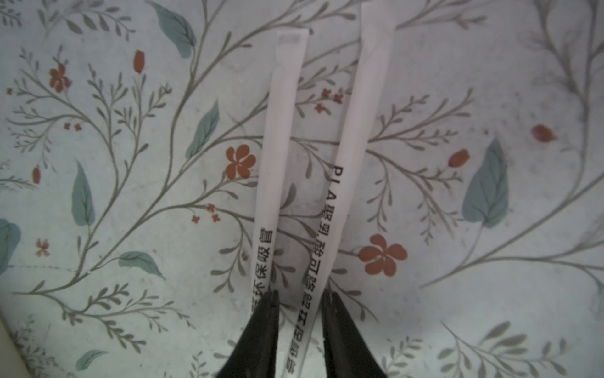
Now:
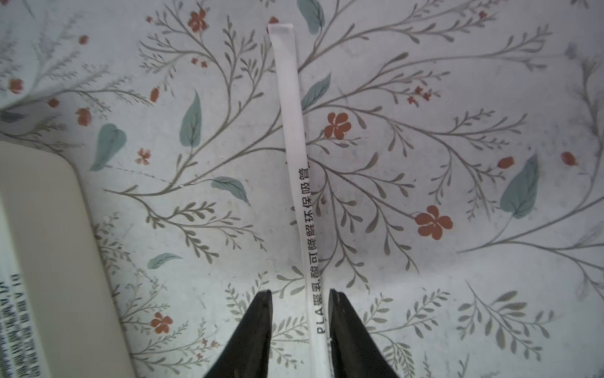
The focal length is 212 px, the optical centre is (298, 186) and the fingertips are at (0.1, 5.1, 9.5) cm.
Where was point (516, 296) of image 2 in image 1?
[510, 328]
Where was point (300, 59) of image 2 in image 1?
[179, 92]
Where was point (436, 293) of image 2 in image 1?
[405, 342]
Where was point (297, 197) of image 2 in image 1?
[213, 258]
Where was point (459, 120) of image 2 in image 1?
[386, 119]
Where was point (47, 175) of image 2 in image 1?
out of view
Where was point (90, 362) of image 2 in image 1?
out of view
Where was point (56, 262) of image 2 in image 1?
out of view
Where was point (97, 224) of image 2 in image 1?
[15, 332]
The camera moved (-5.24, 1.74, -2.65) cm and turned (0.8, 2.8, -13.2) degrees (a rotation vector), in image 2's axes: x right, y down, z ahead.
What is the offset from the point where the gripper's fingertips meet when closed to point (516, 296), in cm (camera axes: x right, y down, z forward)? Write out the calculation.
Same point in image 1: (510, 328)
Lens distortion: small
With the camera's turn undone = (510, 328) rotated by (-0.8, -2.8, 13.2) degrees = (456, 369)
Parallax in y = 369 − 296 = 73 px
Pixels from centre = 369 − 186 = 183 px
Depth = (focal length × move down − pixels from centre × move ahead) / parallax = (212 × 1.74 − 183 × (-2.65)) / 73 = (368.88 − (-484.95)) / 73 = 853.83 / 73 = 11.7 cm
Right of the camera ≈ 12.1 cm
Down from the camera ≈ 5.7 cm
From the fingertips = (right, down, depth) − fingertips = (12.1, 5.7, 11.7) − (0.1, 5.1, 9.5) = (12.0, 0.6, 2.2) cm
Between the fingers? no
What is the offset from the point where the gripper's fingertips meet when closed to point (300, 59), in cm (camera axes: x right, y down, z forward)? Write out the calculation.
Same point in image 1: (179, 92)
Lens distortion: small
With the camera's turn undone = (179, 92) rotated by (-0.8, -2.8, 13.2) degrees = (191, 67)
Parallax in x = 191 − 300 = -109 px
Pixels from centre = 191 − 298 = -107 px
Depth = (focal length × move right − pixels from centre × move ahead) / parallax = (212 × (-5.24) − (-107) × (-2.65)) / (-109) = (-1110.88 − 283.55) / (-109) = -1394.43 / (-109) = 12.8 cm
Right of the camera ≈ 0.1 cm
Down from the camera ≈ -7.1 cm
From the fingertips = (right, down, depth) − fingertips = (0.1, -7.1, 12.8) − (0.1, 5.1, 9.5) = (0.0, -12.2, 3.3) cm
Between the fingers? no
